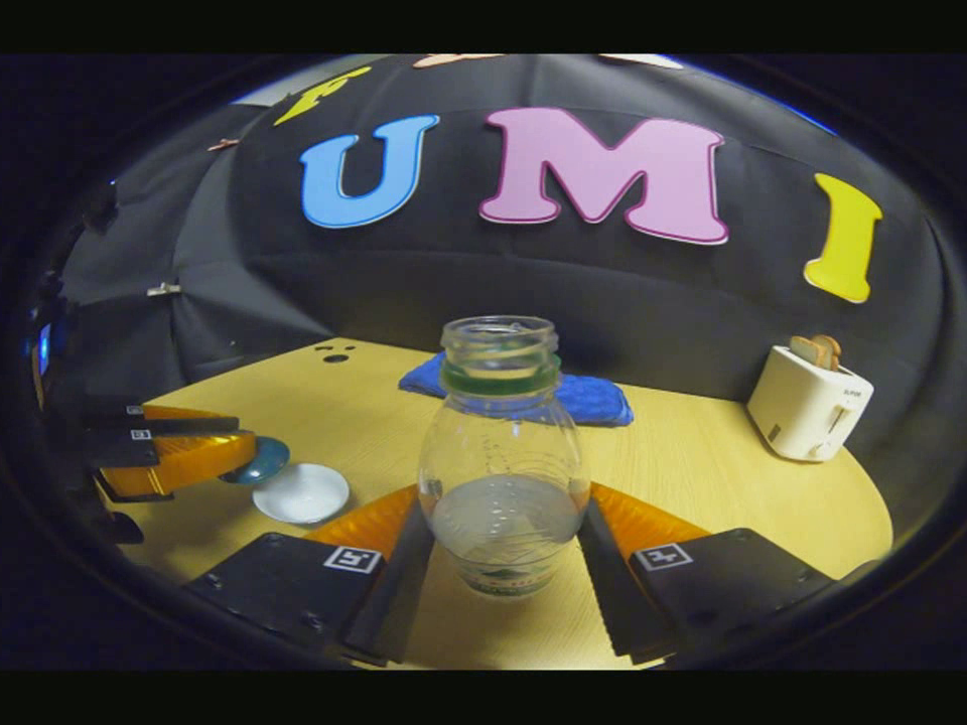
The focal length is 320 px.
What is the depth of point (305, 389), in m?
0.415
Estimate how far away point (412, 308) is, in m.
0.562
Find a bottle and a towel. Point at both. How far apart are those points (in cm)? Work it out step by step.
Bottle: pixel (504, 491), depth ≈ 9.5 cm
Towel: pixel (593, 399), depth ≈ 41.7 cm
Offset across the image ≈ 12.1 cm
Depth offset = 41.7 - 9.5 = 32.2 cm
Total distance = √(offset across the image² + depth offset²) = √(12.1² + 32.2²) = 34.4 cm
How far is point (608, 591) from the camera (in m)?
0.070
